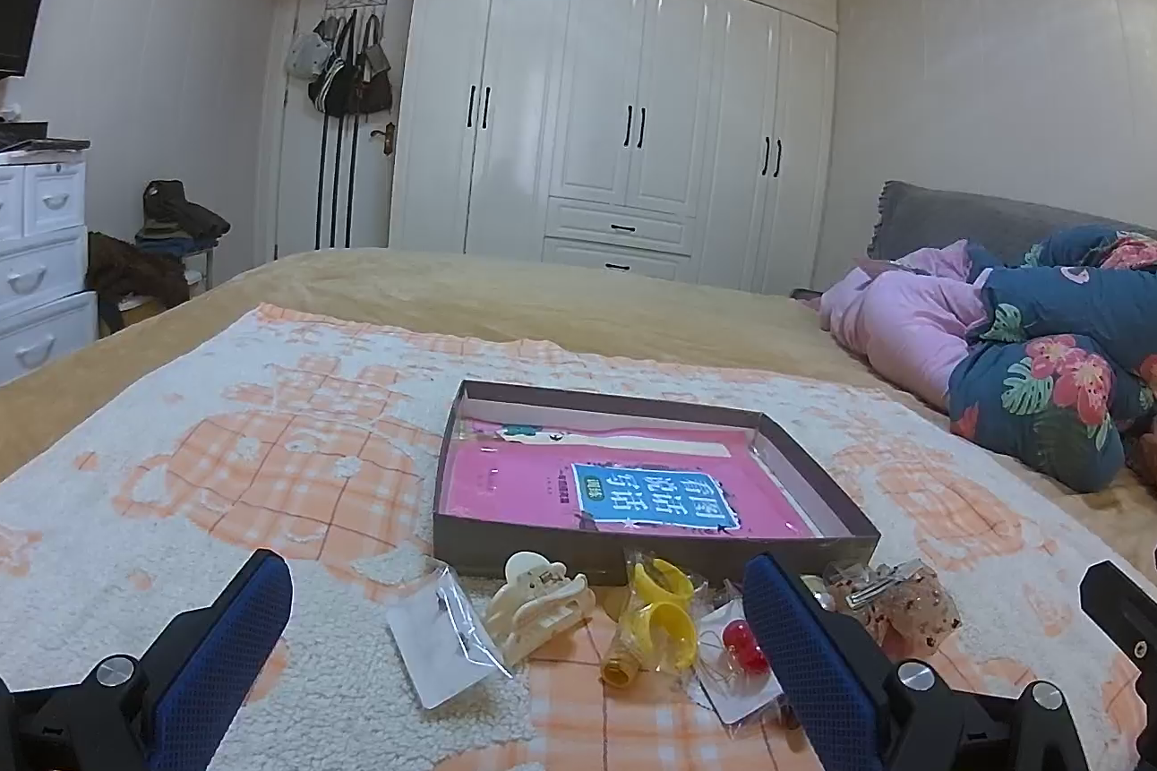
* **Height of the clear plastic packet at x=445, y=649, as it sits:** 0.025 metres
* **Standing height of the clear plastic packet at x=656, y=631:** 0.028 metres
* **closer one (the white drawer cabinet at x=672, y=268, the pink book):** the pink book
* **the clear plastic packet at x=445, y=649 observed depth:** 0.225 metres
